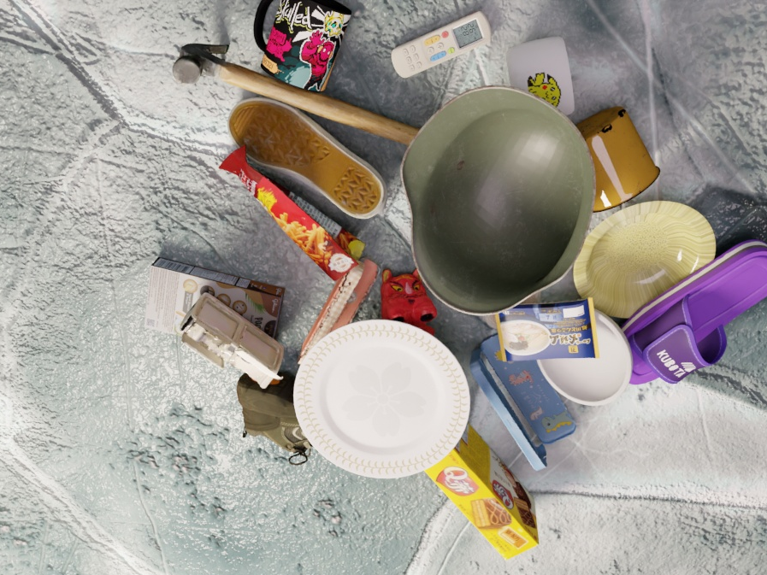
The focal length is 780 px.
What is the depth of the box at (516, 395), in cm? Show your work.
Edges: (472, 352), (547, 465)
Real size parallel to the image plane ≈ 19.8 cm
Size in the image = √((547 - 472)² + (465 - 352)²) = 136 px
Distance from the camera = focal length · real size / size in the image = 780 · 19.8 / 136 = 113.6 cm
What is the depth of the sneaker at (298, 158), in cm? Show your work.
Edges: (231, 110), (385, 197)
Real size parallel to the image plane ≈ 22.6 cm
Size in the image = √((385 - 231)² + (197 - 110)²) = 177 px
Distance from the camera = focal length · real size / size in the image = 780 · 22.6 / 177 = 99.6 cm
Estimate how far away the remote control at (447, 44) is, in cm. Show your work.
Edges: (393, 67), (490, 25)
Real size parallel to the image plane ≈ 12.9 cm
Size in the image = √((490 - 393)² + (67 - 25)²) = 106 px
Distance from the camera = focal length · real size / size in the image = 780 · 12.9 / 106 = 94.9 cm
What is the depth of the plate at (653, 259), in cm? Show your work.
Edges: (579, 295), (699, 212)
Real size parallel to the image plane ≈ 19.3 cm
Size in the image = √((699 - 579)² + (295 - 212)²) = 146 px
Distance from the camera = focal length · real size / size in the image = 780 · 19.3 / 146 = 103.1 cm
